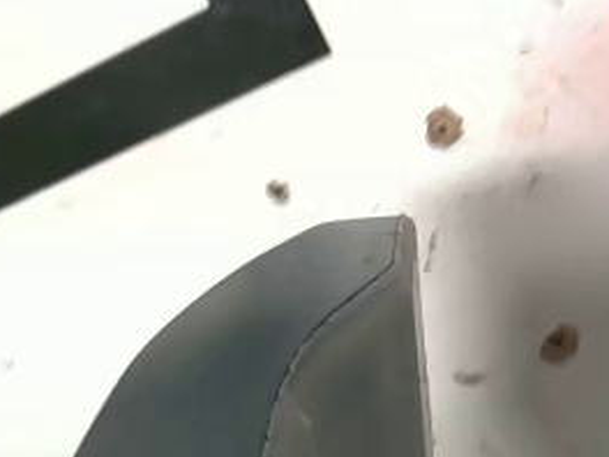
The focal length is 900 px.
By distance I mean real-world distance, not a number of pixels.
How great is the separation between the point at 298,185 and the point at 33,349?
0.276 feet

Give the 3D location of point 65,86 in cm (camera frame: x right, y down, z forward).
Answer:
(-5.0, -2.9, 20.0)

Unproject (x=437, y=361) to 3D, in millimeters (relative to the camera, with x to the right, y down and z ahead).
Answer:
(31, 31, 206)

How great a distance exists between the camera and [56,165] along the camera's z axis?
20.8cm

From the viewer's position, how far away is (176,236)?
20.8cm

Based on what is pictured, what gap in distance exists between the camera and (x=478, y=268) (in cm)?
19.4

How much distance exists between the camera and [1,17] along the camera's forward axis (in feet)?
0.648

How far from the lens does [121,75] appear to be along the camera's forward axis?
7.73 inches

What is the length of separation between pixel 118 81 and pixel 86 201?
0.098 feet

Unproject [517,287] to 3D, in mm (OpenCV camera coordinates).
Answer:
(47, 13, 194)

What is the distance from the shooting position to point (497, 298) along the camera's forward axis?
19.6 cm

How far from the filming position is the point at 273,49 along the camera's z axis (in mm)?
186

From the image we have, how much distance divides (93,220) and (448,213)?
8.1 centimetres

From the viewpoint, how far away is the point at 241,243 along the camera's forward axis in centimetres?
20.6

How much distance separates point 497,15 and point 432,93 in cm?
2.0

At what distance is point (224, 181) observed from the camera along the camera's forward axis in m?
0.200

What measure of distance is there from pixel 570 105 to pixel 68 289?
0.124 metres

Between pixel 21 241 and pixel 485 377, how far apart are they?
113mm
